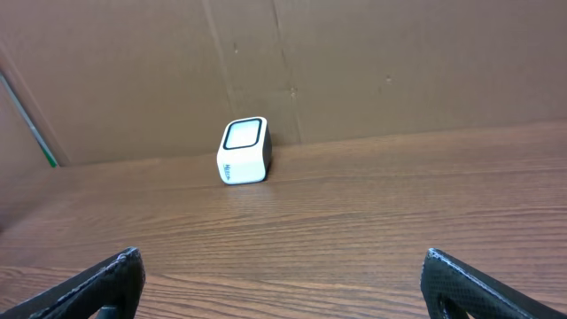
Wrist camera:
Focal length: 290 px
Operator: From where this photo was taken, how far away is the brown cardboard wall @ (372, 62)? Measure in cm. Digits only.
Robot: 54.3
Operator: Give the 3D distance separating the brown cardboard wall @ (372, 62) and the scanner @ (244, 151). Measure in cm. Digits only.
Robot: 29.4
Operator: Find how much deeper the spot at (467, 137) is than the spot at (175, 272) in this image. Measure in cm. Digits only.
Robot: 15.0
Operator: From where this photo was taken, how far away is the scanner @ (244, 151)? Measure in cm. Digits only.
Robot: 52.5
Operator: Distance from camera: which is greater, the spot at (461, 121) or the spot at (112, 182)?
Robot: spot at (112, 182)
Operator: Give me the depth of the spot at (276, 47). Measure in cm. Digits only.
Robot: 57.9
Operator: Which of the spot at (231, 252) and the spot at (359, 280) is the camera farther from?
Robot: spot at (231, 252)
